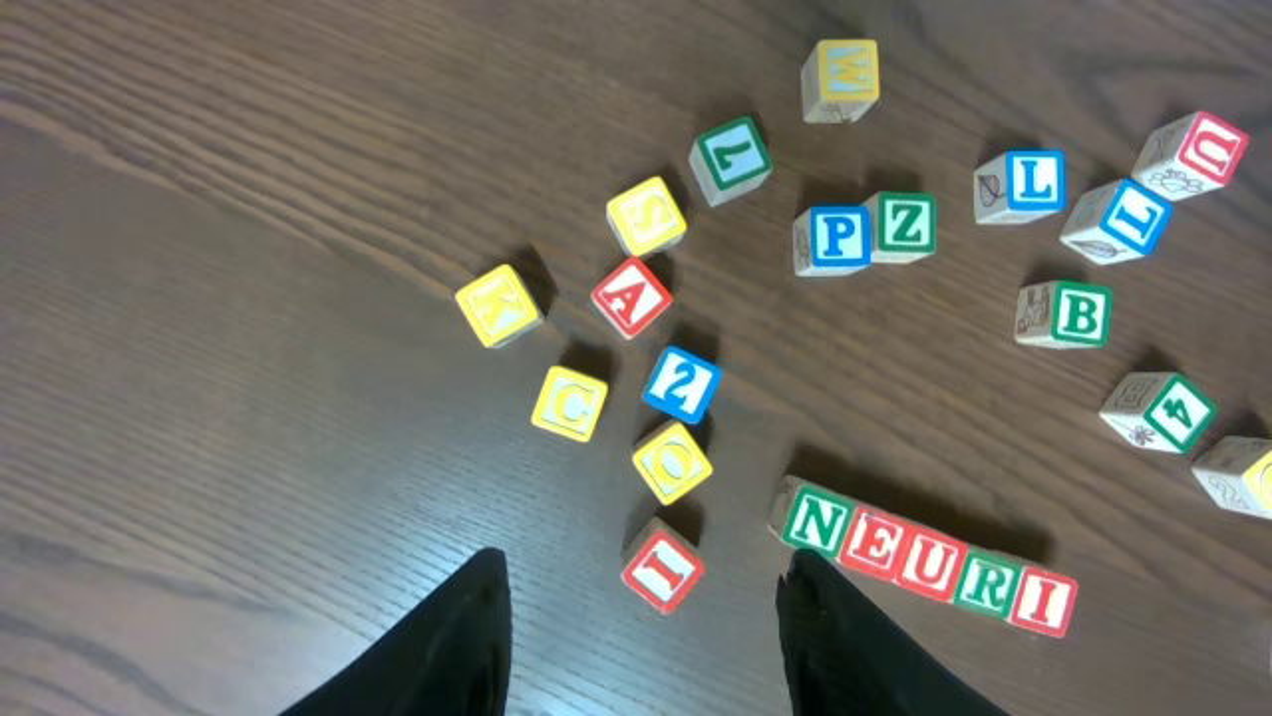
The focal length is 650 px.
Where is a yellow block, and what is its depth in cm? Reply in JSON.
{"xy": [497, 305], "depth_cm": 30.8}
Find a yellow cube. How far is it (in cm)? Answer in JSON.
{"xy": [571, 396], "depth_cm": 30.9}
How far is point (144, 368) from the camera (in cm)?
32.9
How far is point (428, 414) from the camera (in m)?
0.34
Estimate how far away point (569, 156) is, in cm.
34.1
